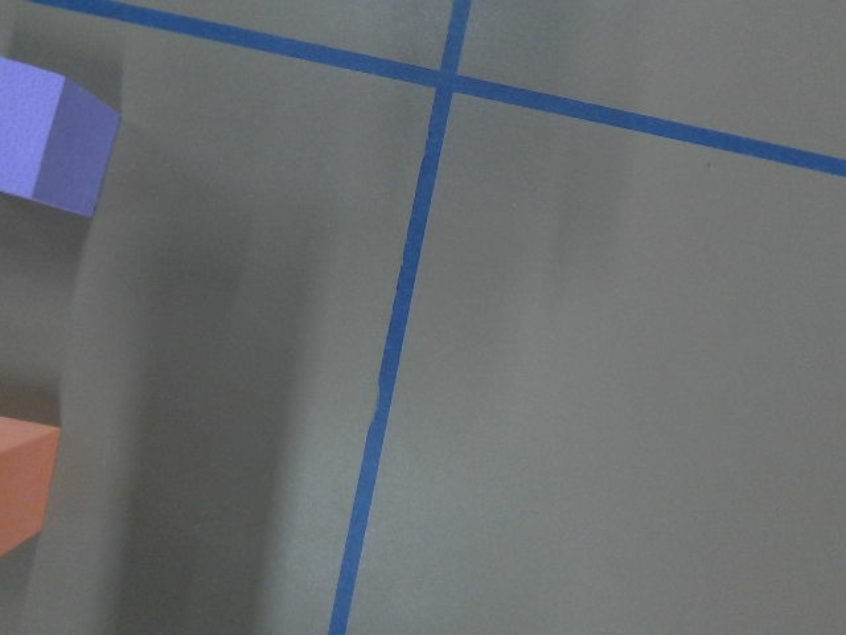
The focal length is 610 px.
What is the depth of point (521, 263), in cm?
36.2
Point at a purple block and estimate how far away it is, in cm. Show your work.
Position in the image: (57, 128)
Endpoints: (29, 197), (63, 77)
Size in pixels = sqrt((63 - 29)^2 + (197 - 77)^2) = 125 px
Actual size: about 5.9 cm
Depth = focal length * actual size / size in pixels = 610 * 5.9 / 125 = 28.8 cm
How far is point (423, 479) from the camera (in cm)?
36.1
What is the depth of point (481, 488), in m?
0.36
